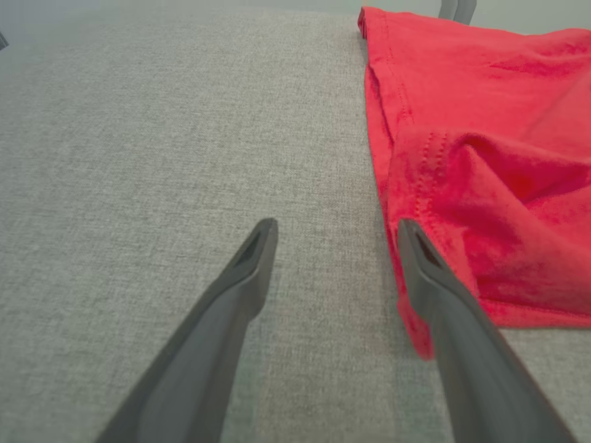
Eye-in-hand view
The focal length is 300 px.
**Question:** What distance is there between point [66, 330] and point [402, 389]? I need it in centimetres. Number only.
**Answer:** 11.9

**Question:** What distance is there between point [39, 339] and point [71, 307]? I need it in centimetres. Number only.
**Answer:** 1.4

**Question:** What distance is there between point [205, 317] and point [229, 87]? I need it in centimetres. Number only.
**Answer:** 16.4

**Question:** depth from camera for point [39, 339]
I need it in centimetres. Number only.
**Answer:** 11.3

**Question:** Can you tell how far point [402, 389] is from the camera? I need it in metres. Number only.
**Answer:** 0.096

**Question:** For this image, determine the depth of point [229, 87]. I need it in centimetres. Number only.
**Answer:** 19.4

